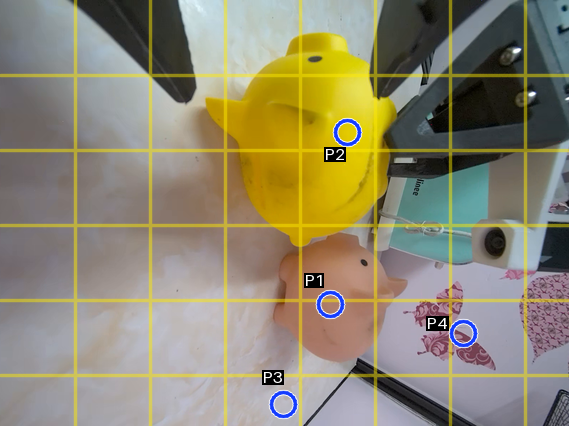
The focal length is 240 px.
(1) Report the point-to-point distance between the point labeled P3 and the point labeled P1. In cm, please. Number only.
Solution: 21.3
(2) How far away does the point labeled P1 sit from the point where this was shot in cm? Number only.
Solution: 21.7
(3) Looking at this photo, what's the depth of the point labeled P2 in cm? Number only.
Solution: 12.4
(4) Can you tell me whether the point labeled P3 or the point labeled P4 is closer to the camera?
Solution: point labeled P3
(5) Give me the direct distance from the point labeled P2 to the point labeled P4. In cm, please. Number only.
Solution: 62.8
